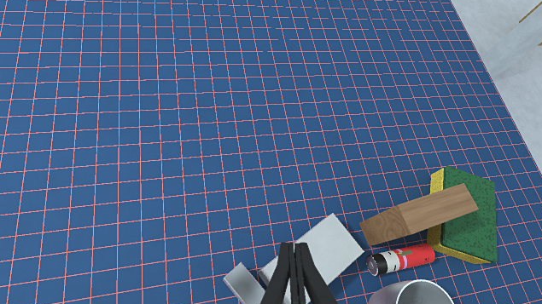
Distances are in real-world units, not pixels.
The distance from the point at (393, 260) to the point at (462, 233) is 0.086 m.
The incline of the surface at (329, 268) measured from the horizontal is 0 deg.
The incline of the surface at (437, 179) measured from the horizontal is 89 deg.
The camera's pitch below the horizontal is 63 deg.
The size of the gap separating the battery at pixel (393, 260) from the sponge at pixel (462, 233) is 0.008 m.
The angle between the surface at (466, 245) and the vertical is 90 deg.
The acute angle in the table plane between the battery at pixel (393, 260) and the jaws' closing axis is 12 deg.
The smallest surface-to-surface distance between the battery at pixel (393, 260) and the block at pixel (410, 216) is 0.009 m.
